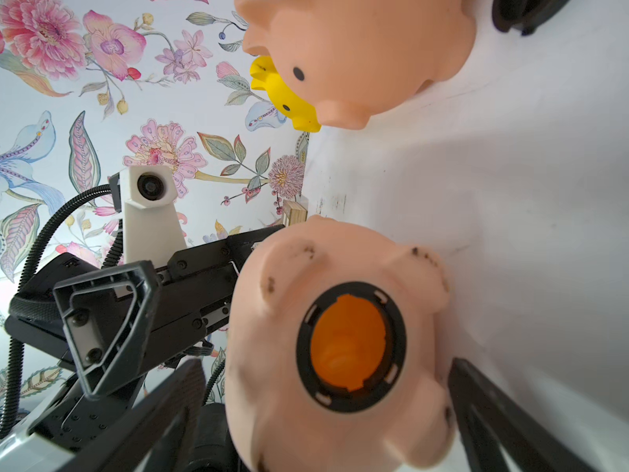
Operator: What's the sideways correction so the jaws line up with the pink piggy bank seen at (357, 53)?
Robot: right: 13 mm
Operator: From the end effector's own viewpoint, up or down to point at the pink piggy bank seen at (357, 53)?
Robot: up
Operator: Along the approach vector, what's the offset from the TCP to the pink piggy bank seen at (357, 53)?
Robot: approximately 69 mm
